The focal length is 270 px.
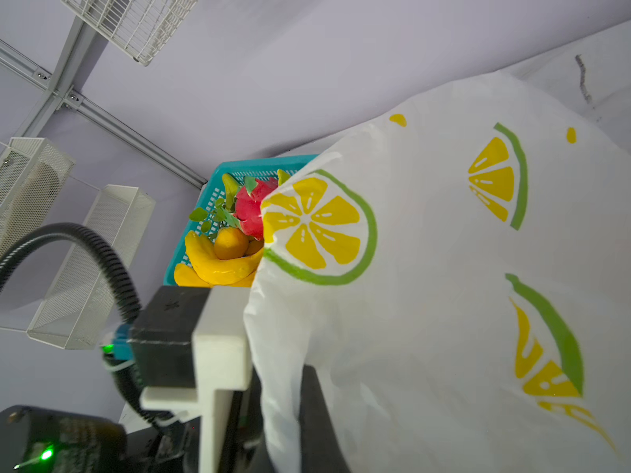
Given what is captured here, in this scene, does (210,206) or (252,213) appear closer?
(252,213)

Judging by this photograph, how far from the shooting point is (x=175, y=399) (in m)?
0.097

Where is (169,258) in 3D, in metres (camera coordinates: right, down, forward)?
(-0.437, 0.061, 0.757)

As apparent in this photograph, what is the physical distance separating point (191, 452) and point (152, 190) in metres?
0.749

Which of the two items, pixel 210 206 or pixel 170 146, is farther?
pixel 170 146

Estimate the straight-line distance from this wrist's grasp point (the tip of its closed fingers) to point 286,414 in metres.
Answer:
0.026

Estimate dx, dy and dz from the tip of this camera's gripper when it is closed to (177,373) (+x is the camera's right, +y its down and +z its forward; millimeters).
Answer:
(-42, -1, -1)

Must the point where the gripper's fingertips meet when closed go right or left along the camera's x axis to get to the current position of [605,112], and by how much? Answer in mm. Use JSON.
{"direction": "right", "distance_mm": 304}

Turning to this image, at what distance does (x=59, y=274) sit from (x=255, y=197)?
0.524 metres

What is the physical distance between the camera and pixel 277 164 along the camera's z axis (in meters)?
0.417

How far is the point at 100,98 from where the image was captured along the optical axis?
0.586 metres

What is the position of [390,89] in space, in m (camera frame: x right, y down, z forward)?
(0.123, -0.231, 0.449)

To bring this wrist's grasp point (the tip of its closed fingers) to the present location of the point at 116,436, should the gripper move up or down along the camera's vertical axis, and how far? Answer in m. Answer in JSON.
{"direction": "down", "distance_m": 0.057}

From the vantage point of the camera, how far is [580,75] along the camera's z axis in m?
0.317

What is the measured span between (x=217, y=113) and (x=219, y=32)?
18.2 centimetres

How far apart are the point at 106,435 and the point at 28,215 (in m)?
0.512

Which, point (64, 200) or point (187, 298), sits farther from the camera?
point (64, 200)

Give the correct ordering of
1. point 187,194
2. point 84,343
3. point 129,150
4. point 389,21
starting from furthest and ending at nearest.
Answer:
1. point 187,194
2. point 129,150
3. point 84,343
4. point 389,21

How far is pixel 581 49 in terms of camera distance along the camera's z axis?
1.075 ft

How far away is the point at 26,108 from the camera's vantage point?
52.3cm

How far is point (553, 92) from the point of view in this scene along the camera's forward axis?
1.072 ft

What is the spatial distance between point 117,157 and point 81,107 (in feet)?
0.412

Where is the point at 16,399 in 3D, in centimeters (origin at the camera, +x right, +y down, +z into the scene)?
(-60.5, 30.9, 49.5)

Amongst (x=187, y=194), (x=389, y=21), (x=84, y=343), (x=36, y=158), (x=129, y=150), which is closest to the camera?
(x=389, y=21)

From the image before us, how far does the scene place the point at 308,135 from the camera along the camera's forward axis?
1.900 feet

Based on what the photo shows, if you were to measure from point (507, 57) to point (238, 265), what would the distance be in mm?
461

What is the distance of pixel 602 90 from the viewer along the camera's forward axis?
0.301m
